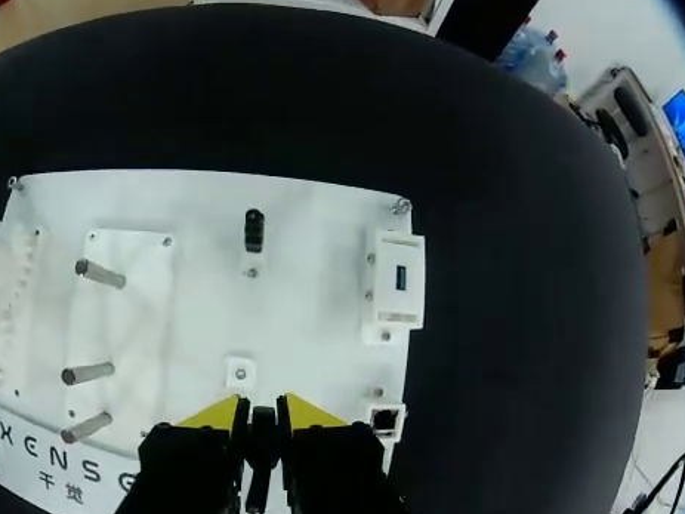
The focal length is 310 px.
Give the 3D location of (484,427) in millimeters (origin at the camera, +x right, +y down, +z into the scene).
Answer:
(104, 110, 176)

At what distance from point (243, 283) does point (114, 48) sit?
0.267 metres

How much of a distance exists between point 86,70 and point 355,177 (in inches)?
10.29

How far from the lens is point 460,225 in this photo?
0.674ft

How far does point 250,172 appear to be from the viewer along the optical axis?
0.592 feet

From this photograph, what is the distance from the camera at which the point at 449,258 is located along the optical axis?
0.645 ft

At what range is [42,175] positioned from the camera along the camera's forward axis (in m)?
0.139

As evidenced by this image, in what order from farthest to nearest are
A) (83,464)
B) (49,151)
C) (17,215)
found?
(49,151)
(17,215)
(83,464)

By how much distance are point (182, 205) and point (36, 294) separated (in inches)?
4.48

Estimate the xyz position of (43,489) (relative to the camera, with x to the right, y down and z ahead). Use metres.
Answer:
(-0.186, 0.152, 0.086)

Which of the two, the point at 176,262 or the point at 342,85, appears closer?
the point at 176,262

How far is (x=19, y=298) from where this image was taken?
4.49 inches

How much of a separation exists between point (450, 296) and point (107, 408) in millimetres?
214

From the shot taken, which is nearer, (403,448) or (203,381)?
(203,381)

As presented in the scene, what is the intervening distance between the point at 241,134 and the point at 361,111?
87mm

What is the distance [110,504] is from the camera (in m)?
0.102

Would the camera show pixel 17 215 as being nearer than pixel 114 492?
No

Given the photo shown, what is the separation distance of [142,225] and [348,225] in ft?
0.386

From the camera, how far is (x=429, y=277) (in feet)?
0.621

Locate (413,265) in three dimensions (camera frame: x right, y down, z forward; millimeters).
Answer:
(36, 4, 157)

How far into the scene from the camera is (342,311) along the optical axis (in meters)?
0.164

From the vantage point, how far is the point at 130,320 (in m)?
0.135

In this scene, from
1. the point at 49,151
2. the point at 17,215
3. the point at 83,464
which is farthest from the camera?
the point at 49,151
